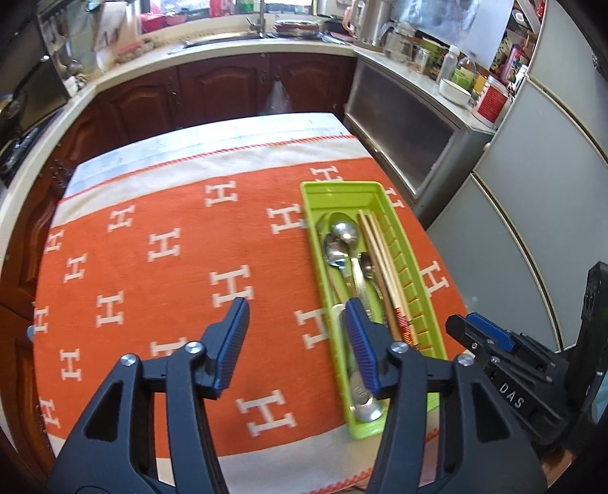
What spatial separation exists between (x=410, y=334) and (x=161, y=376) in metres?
0.251

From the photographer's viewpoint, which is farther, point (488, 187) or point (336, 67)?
point (336, 67)

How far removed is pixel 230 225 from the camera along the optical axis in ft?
0.975

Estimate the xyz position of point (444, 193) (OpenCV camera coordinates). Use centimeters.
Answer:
(47.1, -15.2, 63.3)

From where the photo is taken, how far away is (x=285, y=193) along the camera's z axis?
0.337 metres

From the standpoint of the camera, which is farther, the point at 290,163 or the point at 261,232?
the point at 290,163

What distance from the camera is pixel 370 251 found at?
287mm

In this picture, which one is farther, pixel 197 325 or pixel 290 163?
pixel 290 163

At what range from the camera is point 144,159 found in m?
0.365

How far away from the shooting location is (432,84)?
1.916 feet

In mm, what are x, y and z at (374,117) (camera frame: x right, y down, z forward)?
(311, -495, 812)

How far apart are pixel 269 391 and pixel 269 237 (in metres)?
0.182

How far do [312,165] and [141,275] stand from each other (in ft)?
1.012

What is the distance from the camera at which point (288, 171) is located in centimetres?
36.5

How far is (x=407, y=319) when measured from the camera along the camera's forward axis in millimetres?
241

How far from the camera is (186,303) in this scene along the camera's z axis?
23.5cm

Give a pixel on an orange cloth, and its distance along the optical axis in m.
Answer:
(151, 236), 0.276 m

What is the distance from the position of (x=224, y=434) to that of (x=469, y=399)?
0.744 feet
